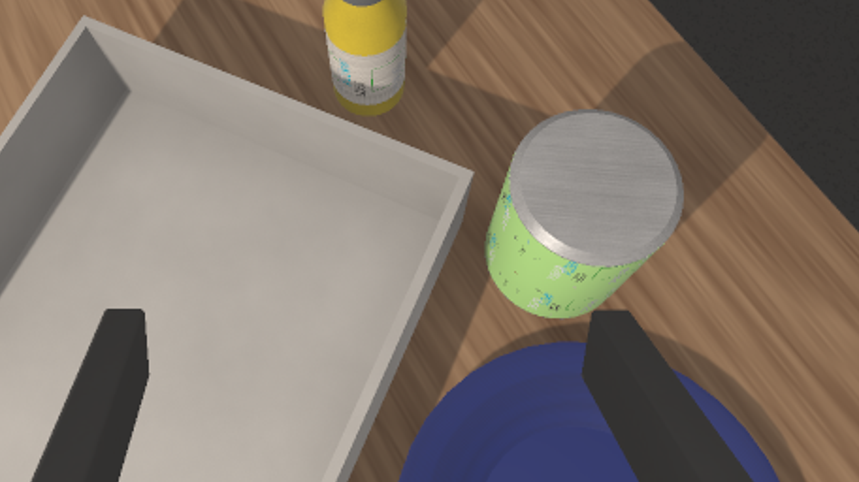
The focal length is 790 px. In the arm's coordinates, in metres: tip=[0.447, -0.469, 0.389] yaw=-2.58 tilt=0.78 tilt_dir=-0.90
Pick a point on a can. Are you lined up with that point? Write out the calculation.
Can: pixel (581, 211)
Spot straight below the gripper: (386, 459)
Error right in the image ≈ 0.088 m
Error up in the image ≈ 0.092 m
Image right, in the arm's axes = (cos(yaw), sin(yaw)) = (cos(-2.58), sin(-2.58)) = (-0.846, -0.533)
Image up, in the arm's axes = (-sin(yaw), cos(yaw)) = (0.533, -0.846)
Move = error right × image right + error up × image up = 0.088 × (-0.846, -0.533) + 0.092 × (0.533, -0.846) = (-0.025, -0.125) m
Goal = tip + move = (0.447, -0.469) + (-0.025, -0.125) = (0.422, -0.594) m
Distance to move = √((-0.025)² + (-0.125)²) = 0.127 m
Lined up (within 0.02 m)? 0.127 ≥ 0.02, so no
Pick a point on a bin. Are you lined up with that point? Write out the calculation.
Bin: pixel (172, 228)
Spot straight below the gripper: (386, 459)
Error right in the image ≈ -0.120 m
Error up in the image ≈ 0.129 m
Image right, in the arm's axes = (cos(yaw), sin(yaw)) = (cos(-2.58), sin(-2.58)) = (-0.846, -0.533)
Image up, in the arm's axes = (-sin(yaw), cos(yaw)) = (0.533, -0.846)
Move = error right × image right + error up × image up = -0.120 × (-0.846, -0.533) + 0.129 × (0.533, -0.846) = (0.170, -0.045) m
Goal = tip + move = (0.447, -0.469) + (0.170, -0.045) = (0.617, -0.514) m
Distance to move = √(0.170² + (-0.045)²) = 0.176 m
Lined up (within 0.02 m)? 0.176 ≥ 0.02, so no
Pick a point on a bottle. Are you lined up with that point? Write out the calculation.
Bottle: pixel (366, 29)
Spot straight below the gripper: (386, 459)
Error right in the image ≈ -0.002 m
Error up in the image ≈ 0.202 m
Image right, in the arm's axes = (cos(yaw), sin(yaw)) = (cos(-2.58), sin(-2.58)) = (-0.846, -0.533)
Image up, in the arm's axes = (-sin(yaw), cos(yaw)) = (0.533, -0.846)
Move = error right × image right + error up × image up = -0.002 × (-0.846, -0.533) + 0.202 × (0.533, -0.846) = (0.109, -0.170) m
Goal = tip + move = (0.447, -0.469) + (0.109, -0.170) = (0.556, -0.639) m
Distance to move = √(0.109² + (-0.170)²) = 0.202 m
Lined up (within 0.02 m)? 0.202 ≥ 0.02, so no
